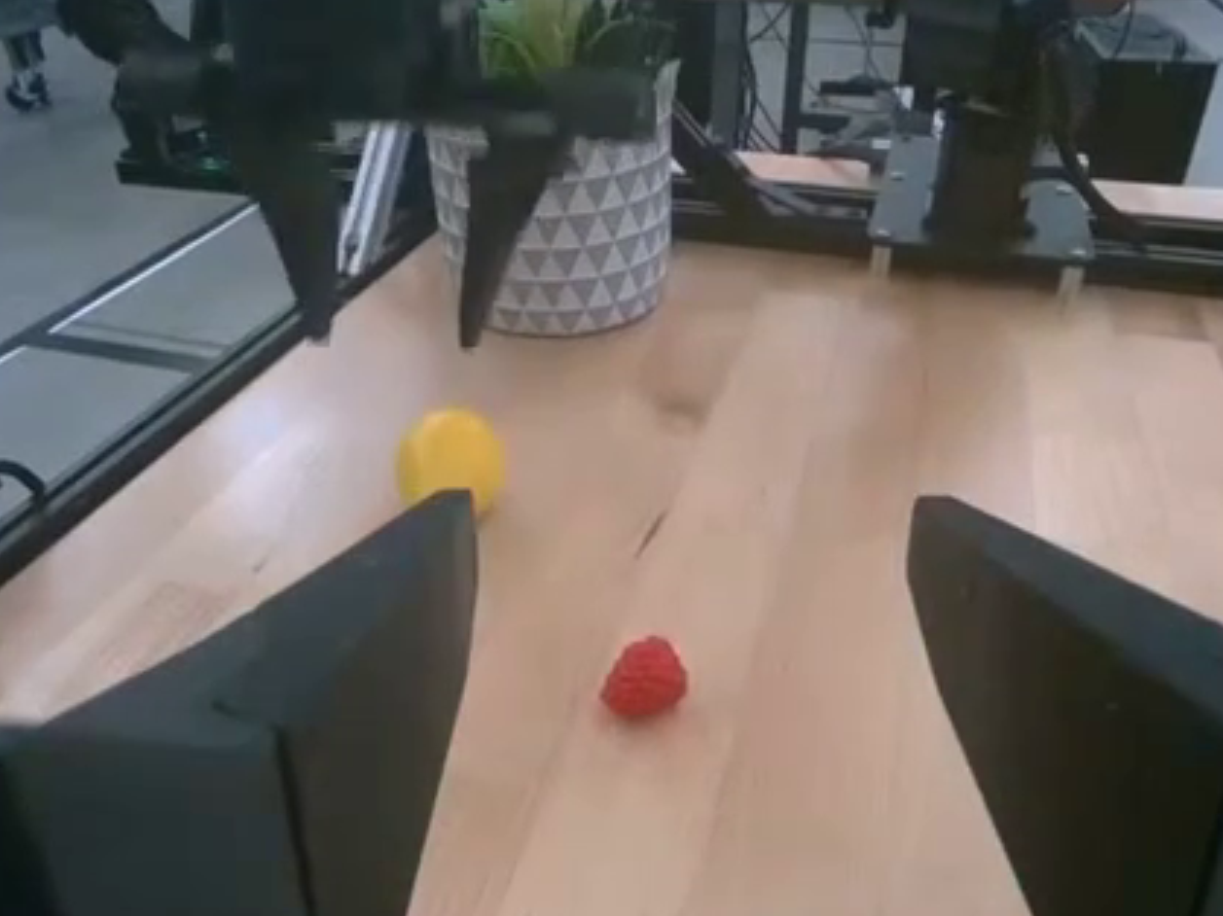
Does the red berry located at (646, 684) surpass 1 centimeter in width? yes
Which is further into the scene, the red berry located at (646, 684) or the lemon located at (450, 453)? The lemon, by depth.
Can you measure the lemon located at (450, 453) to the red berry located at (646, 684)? Close to 12.1 centimeters.
